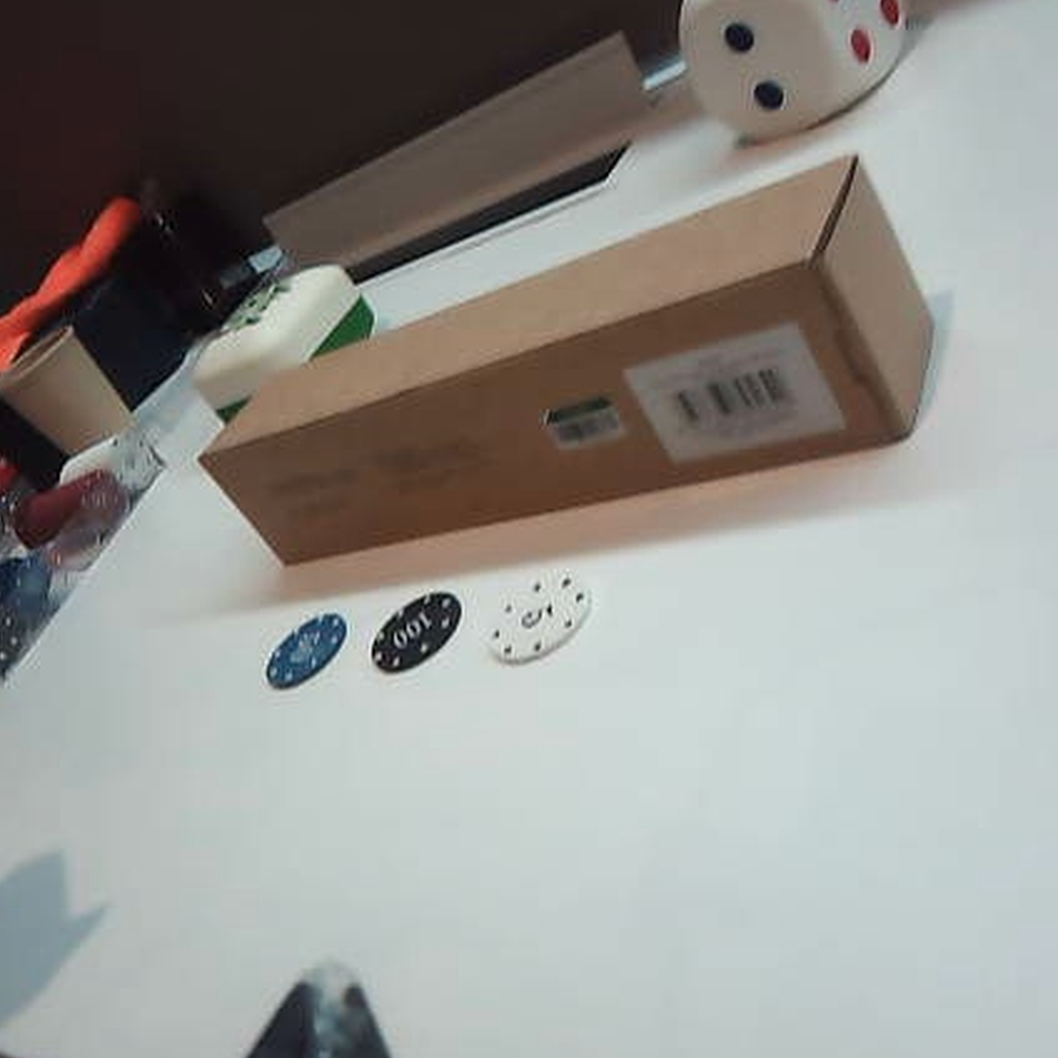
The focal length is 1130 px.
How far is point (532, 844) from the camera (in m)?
0.301
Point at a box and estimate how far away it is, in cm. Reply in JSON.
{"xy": [567, 375], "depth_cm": 38.0}
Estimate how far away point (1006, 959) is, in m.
0.210
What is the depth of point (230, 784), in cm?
41.4
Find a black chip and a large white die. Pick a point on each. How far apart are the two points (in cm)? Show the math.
Black chip: pixel (420, 632), depth ≈ 41.4 cm
Large white die: pixel (792, 33), depth ≈ 53.7 cm
Difference across the image ≈ 32.3 cm
Depth difference = 53.7 − 41.4 = 12.3 cm
Distance = √(difference across the image² + depth difference²) = √(32.3² + 12.3²) = 34.6 cm
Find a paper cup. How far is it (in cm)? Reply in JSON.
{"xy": [71, 385], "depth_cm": 83.1}
